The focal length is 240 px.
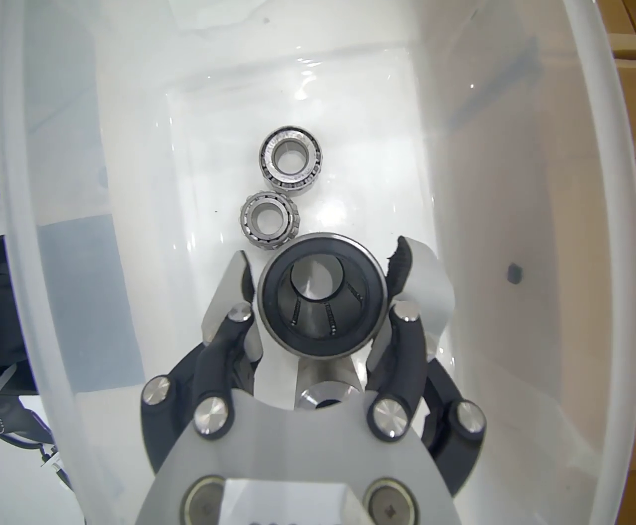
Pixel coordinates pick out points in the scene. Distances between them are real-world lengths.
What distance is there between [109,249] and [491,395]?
0.264m

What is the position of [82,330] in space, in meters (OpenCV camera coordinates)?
(-0.171, 0.058, 0.165)

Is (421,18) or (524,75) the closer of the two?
(524,75)

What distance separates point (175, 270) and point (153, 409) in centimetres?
11.3

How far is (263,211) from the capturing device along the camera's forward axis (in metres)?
0.150

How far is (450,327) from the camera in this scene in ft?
0.522

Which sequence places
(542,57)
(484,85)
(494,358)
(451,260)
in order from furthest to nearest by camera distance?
(451,260), (494,358), (484,85), (542,57)

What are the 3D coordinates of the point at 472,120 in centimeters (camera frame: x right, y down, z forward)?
(8.1, -6.7, 11.5)

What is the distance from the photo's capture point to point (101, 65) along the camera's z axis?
0.132 metres

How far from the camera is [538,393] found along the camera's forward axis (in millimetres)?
99

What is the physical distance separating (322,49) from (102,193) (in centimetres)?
17.8

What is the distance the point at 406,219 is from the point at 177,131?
0.543 ft

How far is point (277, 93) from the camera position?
0.505ft

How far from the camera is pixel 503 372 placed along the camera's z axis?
12.0cm

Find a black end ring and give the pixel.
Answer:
(322, 319)

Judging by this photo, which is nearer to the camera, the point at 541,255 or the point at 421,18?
the point at 541,255

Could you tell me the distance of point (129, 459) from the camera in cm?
17.4

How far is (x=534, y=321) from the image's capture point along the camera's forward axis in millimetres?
98
